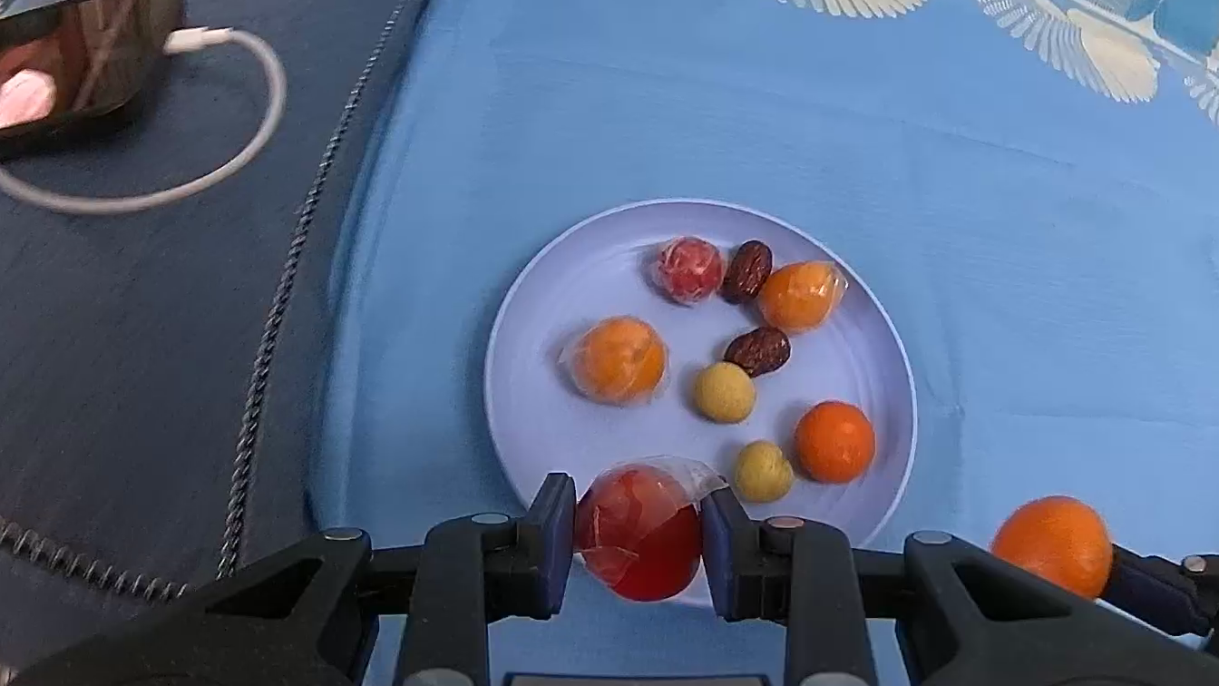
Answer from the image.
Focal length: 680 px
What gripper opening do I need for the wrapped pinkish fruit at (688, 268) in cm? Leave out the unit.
3.4
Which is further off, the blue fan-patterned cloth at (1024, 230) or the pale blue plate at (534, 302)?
blue fan-patterned cloth
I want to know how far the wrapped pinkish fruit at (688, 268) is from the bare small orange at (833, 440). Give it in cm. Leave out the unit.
10.4
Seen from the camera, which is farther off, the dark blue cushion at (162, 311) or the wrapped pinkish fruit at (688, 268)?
wrapped pinkish fruit
